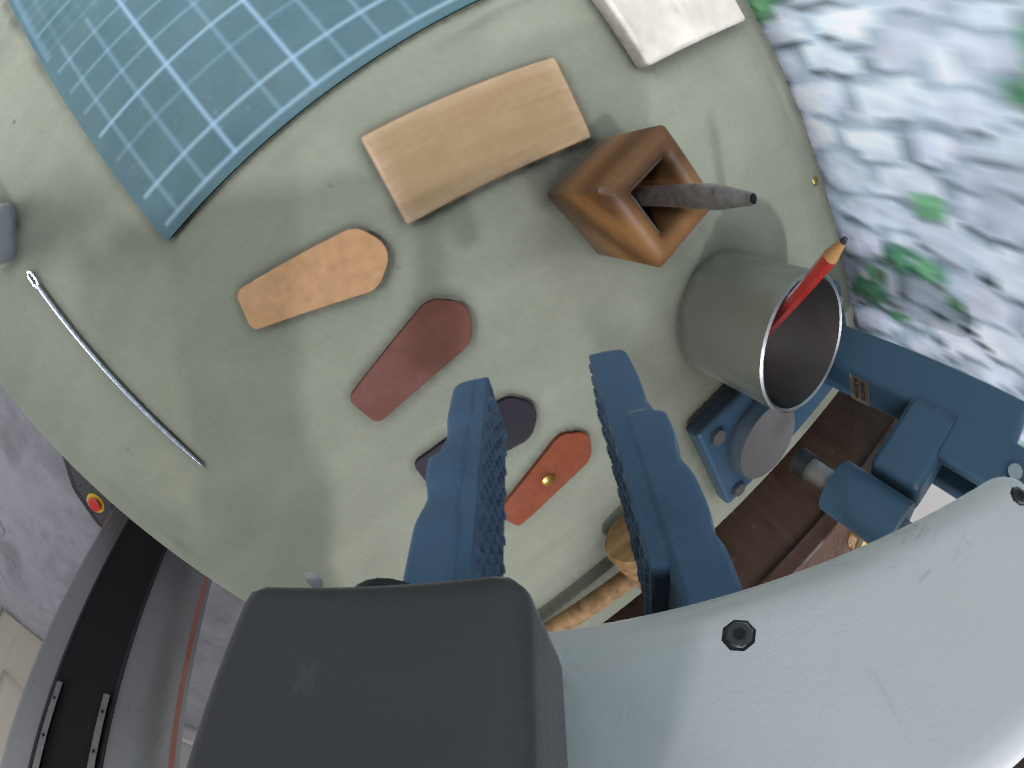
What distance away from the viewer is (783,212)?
0.903ft

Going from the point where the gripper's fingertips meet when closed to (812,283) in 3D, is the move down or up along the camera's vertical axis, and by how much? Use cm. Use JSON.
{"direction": "up", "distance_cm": 5.3}

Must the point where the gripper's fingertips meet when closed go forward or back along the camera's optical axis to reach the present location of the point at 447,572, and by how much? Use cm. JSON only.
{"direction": "back", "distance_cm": 6.4}

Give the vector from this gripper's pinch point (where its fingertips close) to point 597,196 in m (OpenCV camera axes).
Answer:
(0.040, -0.086, 0.035)

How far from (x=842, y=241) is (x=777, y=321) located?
8.4 centimetres

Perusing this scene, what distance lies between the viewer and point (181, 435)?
0.642ft

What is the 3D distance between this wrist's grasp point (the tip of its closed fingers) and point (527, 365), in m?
0.12

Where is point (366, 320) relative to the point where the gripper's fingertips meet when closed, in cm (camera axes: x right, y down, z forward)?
(-7.0, -3.9, 7.5)

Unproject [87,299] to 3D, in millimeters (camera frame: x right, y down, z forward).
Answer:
(-226, -45, 151)

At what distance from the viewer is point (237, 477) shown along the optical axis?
216 millimetres

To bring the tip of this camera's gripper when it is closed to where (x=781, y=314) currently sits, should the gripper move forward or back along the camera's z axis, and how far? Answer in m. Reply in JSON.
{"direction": "forward", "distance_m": 0.070}

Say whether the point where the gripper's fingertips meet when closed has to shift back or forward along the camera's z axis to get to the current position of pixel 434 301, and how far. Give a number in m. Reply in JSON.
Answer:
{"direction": "forward", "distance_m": 0.079}

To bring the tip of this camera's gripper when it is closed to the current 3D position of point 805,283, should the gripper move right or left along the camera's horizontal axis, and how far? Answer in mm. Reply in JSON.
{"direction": "right", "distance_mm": 144}

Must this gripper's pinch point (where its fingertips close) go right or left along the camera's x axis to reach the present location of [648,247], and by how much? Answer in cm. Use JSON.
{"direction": "right", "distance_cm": 6.5}

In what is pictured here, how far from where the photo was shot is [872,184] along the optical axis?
9.28 inches

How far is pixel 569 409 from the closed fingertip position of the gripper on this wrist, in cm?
14.1

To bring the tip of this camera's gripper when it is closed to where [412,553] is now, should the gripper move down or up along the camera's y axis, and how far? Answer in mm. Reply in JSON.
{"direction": "down", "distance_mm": 26}

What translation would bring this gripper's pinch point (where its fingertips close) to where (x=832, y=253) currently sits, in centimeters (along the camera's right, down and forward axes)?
(13.8, -6.1, 0.7)
